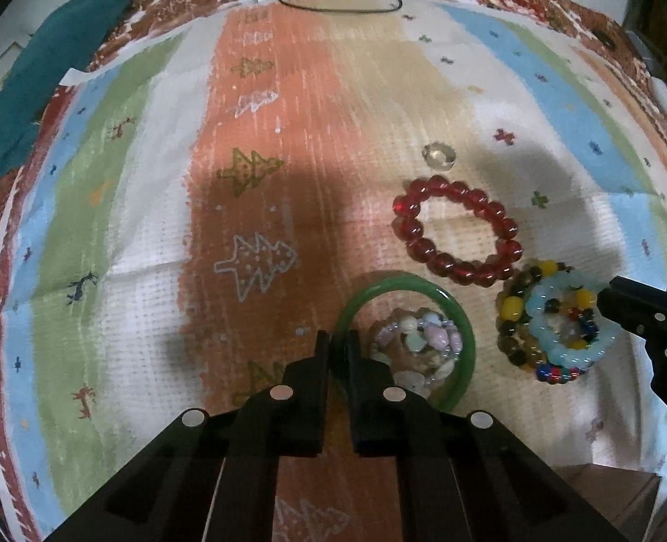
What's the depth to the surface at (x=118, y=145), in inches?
7.2 in, roughly.
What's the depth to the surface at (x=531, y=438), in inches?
4.3 in, roughly.
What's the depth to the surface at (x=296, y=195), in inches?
6.1 in, roughly.
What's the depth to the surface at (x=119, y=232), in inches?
6.0 in, roughly.
